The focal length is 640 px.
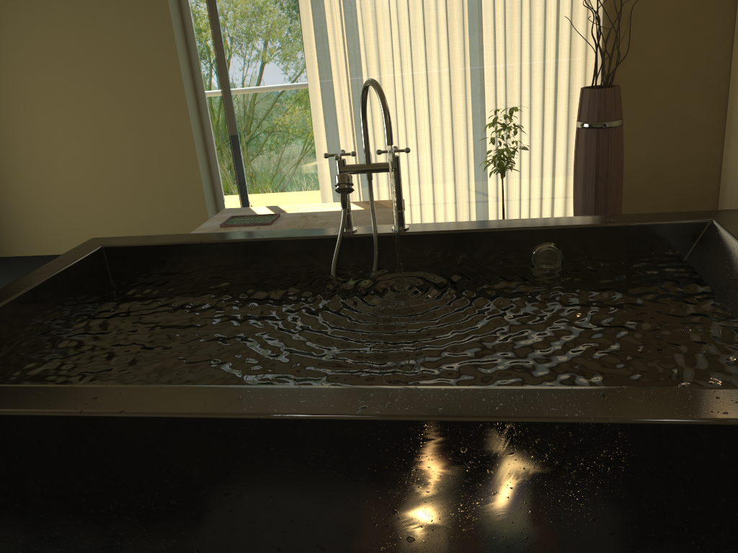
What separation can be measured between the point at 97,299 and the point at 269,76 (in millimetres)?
2625

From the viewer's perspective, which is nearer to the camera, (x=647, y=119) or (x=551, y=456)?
(x=551, y=456)

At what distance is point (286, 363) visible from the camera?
1453mm

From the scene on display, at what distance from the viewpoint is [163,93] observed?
4.20m

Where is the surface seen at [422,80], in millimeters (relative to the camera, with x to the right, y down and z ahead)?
(325, -1130, 3868)

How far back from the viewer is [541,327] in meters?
1.50

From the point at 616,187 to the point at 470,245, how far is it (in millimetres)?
1604

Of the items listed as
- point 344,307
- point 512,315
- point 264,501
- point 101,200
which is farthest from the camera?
point 101,200

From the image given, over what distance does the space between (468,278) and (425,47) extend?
7.72 ft

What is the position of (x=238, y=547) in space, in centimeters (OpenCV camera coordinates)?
(-24, 51, 117)

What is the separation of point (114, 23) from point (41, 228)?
163 cm

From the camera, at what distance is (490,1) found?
366cm

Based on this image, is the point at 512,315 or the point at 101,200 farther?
the point at 101,200

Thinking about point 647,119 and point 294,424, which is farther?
point 647,119

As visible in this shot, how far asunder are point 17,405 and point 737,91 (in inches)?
148

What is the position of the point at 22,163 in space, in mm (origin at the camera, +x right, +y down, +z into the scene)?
(-2465, -739, 4549)

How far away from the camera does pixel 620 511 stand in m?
1.00

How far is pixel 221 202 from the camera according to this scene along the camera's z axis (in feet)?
15.0

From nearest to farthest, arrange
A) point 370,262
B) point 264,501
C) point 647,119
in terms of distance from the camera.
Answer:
point 264,501 < point 370,262 < point 647,119

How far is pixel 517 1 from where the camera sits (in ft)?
11.9

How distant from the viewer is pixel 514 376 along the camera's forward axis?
4.30 feet

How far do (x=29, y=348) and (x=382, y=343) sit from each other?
93 centimetres

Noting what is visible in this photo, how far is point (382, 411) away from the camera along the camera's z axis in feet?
3.37
